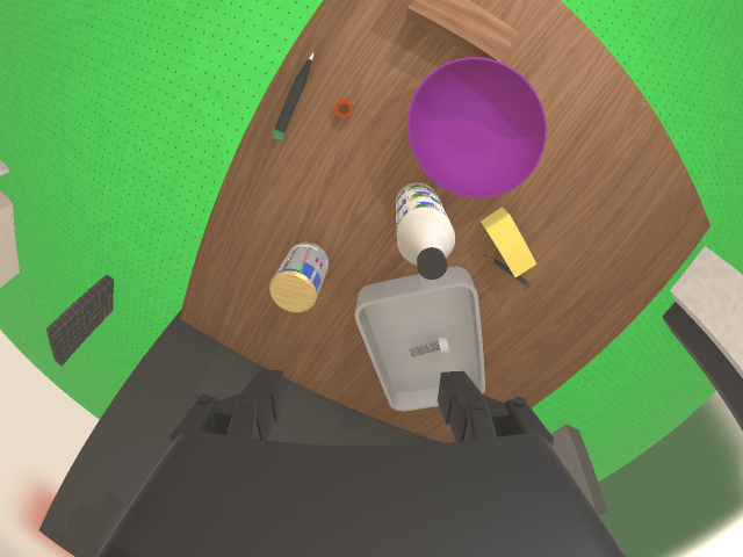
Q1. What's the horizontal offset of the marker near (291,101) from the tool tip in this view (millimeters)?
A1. left: 103

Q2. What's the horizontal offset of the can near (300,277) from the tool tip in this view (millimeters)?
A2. left: 90

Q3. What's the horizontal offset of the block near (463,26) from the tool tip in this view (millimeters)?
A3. right: 128

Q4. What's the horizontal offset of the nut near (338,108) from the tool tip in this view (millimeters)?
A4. left: 36

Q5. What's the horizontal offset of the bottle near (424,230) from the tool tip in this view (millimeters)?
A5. right: 65

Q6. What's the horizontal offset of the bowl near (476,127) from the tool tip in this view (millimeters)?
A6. right: 168

